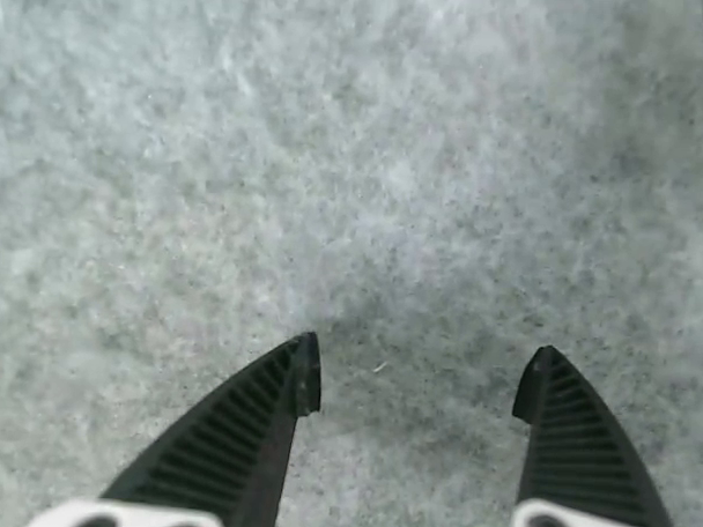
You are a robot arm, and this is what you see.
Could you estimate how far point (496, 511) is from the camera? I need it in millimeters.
roughly 134mm

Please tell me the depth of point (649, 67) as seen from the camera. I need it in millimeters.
roughly 120mm

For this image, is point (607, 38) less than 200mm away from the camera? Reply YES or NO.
YES

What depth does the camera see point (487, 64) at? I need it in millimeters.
roughly 119mm

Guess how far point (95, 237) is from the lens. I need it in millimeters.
roughly 122mm

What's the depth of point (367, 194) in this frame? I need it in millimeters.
roughly 122mm

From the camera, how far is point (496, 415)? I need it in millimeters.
roughly 131mm

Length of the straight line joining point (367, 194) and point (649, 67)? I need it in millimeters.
roughly 72mm

